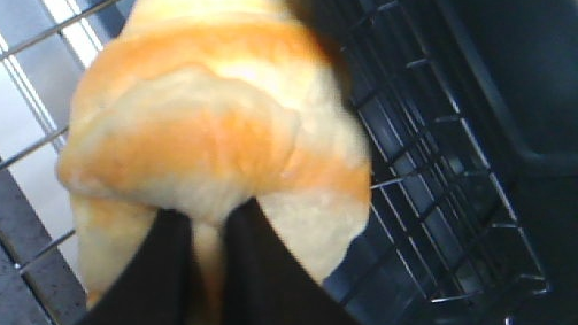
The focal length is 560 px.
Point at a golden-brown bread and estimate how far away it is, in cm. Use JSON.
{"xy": [208, 109], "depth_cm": 10.6}
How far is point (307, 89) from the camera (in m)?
0.126
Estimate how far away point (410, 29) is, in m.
0.301
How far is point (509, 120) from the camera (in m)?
0.308
